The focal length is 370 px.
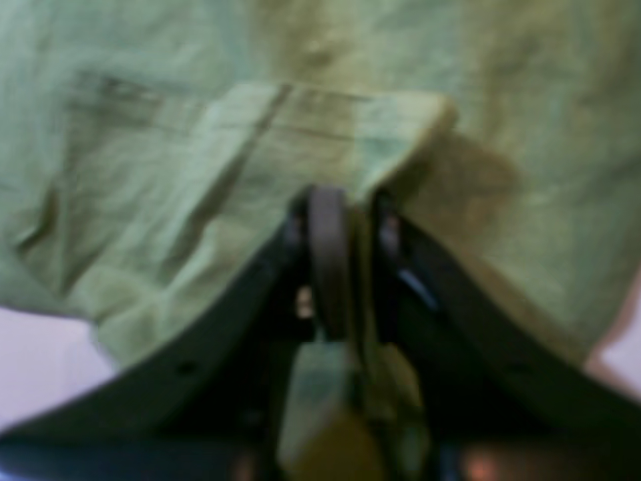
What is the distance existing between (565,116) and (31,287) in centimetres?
19.9

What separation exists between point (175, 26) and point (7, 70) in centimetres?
9.4

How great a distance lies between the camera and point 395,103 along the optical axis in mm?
110

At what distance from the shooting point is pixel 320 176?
0.117 m

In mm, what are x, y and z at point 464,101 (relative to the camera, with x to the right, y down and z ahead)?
(42, -40, 102)

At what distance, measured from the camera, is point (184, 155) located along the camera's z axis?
135mm

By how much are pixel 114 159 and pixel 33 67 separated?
0.225 ft

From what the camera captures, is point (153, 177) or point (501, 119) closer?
point (501, 119)

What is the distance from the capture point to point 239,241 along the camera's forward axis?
129 mm

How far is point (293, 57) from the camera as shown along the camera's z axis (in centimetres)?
12.0

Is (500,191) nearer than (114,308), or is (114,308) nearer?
(500,191)

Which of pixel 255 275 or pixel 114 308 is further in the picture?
pixel 114 308

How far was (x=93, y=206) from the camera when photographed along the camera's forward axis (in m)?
0.145

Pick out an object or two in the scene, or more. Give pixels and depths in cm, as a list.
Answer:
- t-shirt [127,167]: 14.2 cm

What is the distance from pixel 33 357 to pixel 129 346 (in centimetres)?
7.8

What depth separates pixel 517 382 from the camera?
5.2cm

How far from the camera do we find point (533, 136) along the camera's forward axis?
0.317ft

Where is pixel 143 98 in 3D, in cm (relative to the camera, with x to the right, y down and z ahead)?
(-6.3, -5.1, 13.8)
